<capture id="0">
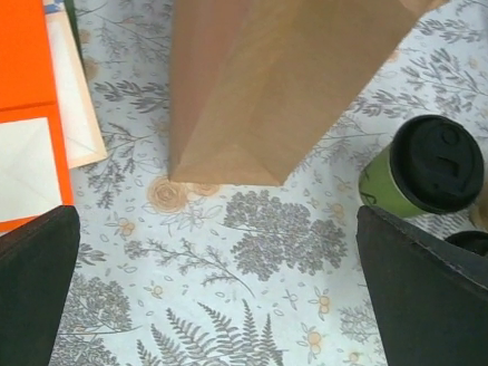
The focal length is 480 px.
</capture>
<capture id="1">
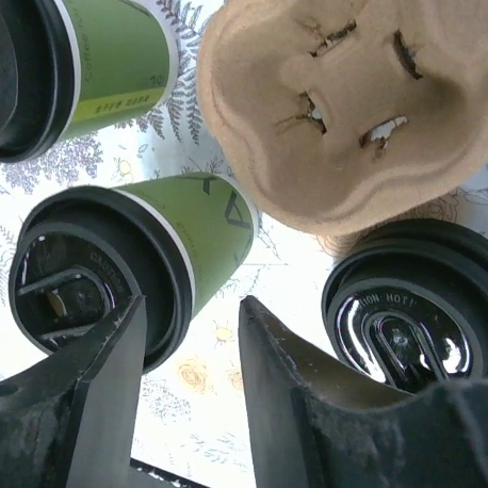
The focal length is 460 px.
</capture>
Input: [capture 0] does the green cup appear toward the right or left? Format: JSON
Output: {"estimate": "right"}
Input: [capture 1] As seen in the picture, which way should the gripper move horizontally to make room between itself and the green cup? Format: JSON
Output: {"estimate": "right"}
